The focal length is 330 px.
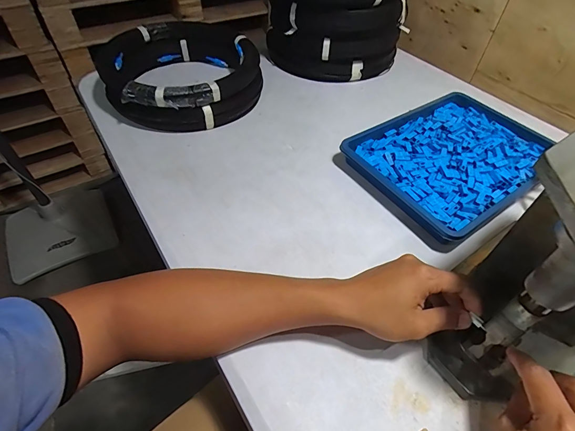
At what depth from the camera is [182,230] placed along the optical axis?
0.453m

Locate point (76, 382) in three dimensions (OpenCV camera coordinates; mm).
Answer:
(-183, 145, 287)

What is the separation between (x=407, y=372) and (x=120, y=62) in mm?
693

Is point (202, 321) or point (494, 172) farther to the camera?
point (494, 172)

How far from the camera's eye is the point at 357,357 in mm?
358

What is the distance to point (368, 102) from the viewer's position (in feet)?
2.355

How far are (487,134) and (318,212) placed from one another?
0.346 m

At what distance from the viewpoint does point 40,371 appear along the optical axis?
24.1 cm

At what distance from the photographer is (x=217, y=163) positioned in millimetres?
549

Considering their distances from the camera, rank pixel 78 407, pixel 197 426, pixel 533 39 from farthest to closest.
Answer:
1. pixel 78 407
2. pixel 533 39
3. pixel 197 426

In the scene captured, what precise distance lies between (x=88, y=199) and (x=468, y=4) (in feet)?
4.788

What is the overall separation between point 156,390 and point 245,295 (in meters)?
0.869

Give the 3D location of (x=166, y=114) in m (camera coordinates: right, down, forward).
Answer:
(-0.207, -0.172, 0.566)

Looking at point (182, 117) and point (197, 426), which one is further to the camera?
point (182, 117)

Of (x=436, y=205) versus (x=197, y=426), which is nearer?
(x=197, y=426)

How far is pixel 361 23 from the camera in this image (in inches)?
25.65

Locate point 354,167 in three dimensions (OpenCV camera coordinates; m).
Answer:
(0.113, -0.080, 0.555)

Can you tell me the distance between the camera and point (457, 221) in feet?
1.532

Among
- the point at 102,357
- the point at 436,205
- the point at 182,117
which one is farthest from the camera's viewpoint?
the point at 182,117

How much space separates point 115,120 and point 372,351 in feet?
1.853

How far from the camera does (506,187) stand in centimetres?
49.9

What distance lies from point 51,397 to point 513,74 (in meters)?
0.995

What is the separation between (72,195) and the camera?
1.418 metres
